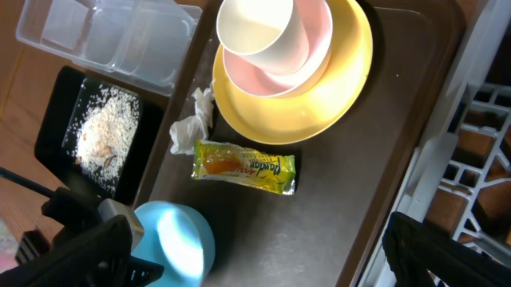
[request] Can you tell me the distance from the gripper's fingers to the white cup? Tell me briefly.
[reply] I estimate 0.195 metres.
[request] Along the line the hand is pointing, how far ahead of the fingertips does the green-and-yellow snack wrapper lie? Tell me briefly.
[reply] It's 0.202 metres.
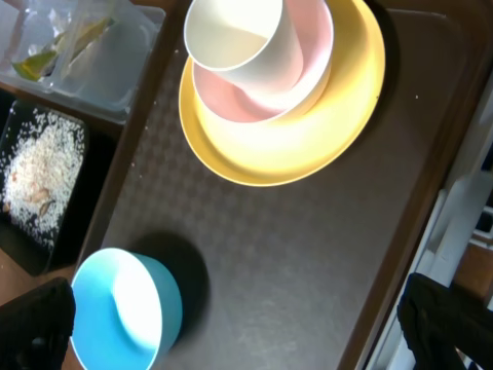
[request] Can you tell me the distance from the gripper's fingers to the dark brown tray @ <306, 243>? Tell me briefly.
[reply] I estimate 0.186 metres.
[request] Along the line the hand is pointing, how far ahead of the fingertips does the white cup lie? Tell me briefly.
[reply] It's 0.182 metres.
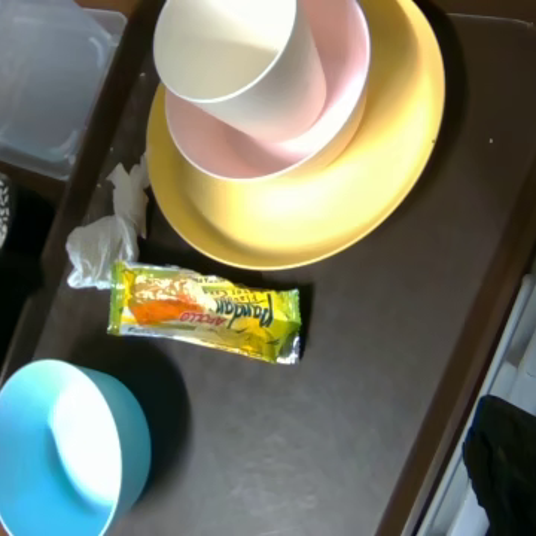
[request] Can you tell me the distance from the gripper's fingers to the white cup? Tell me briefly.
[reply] I estimate 0.195 metres.
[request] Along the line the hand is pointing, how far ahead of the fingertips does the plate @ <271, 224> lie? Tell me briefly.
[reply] It's 0.208 metres.
